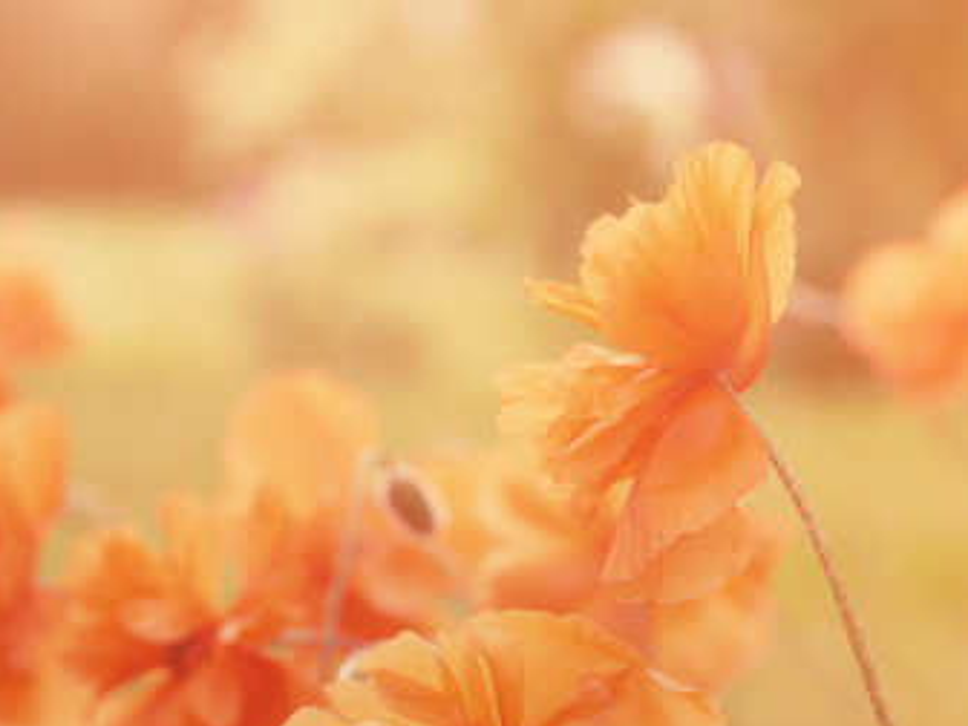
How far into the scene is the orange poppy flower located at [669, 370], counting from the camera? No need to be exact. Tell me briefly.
Maybe 408 mm.

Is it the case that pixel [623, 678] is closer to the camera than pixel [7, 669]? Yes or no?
yes

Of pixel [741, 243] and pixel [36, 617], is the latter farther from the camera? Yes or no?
yes

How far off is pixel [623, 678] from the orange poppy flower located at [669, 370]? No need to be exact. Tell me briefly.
Around 43 mm.

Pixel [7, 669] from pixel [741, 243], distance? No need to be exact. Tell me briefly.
Close to 191 mm.

